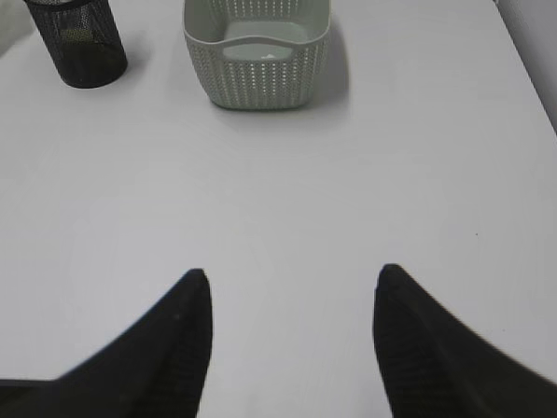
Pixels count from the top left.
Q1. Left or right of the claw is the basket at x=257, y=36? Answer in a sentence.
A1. For alignment with the basket at x=257, y=36, the direction of travel is left.

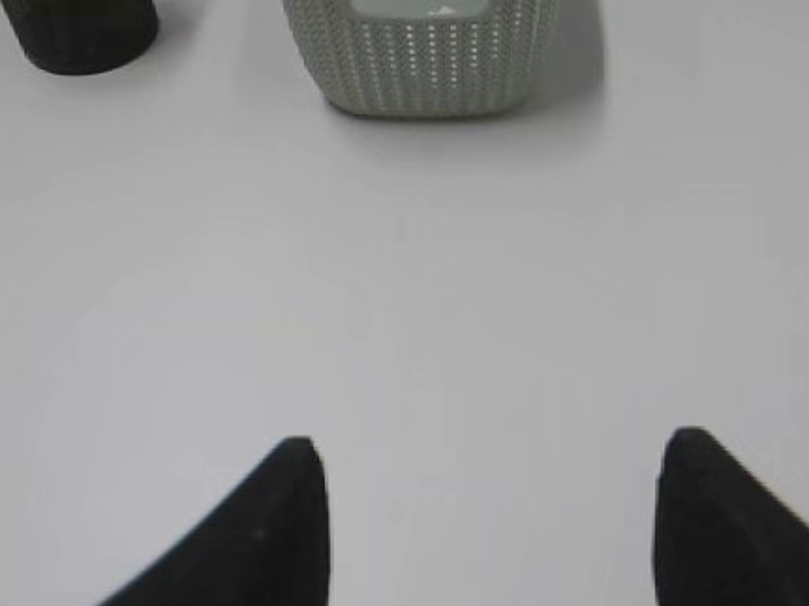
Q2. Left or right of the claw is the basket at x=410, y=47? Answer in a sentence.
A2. For alignment with the basket at x=410, y=47, the direction of travel is left.

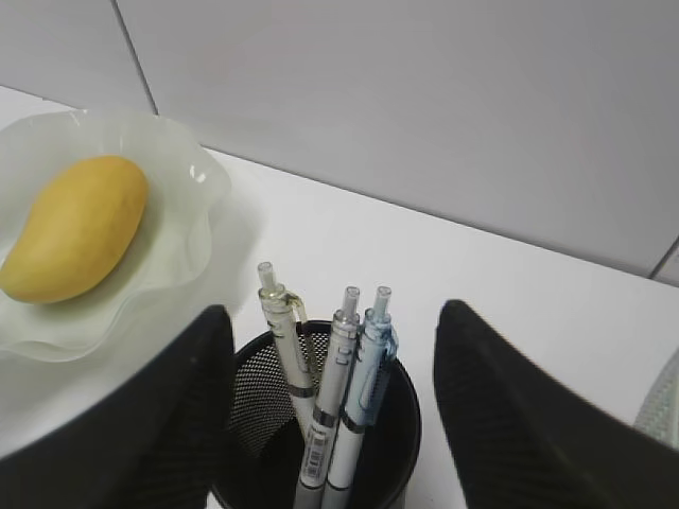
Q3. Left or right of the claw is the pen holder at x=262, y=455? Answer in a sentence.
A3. For alignment with the pen holder at x=262, y=455, the direction of travel is left.

